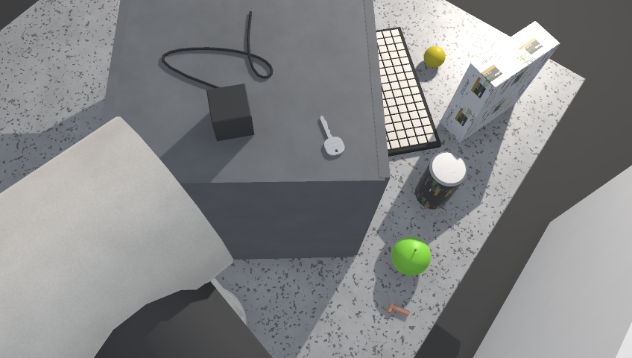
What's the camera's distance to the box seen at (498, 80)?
roughly 85.4 centimeters

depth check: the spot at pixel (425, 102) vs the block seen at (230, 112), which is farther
the spot at pixel (425, 102)

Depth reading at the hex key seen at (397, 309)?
roughly 88.6 centimeters

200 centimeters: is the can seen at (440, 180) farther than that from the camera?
no

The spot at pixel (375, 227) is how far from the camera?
roughly 95.3 centimeters

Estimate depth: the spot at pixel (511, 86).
roughly 92.2 centimeters

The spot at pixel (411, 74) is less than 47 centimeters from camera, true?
no

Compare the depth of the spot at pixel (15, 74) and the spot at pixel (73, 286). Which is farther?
the spot at pixel (15, 74)

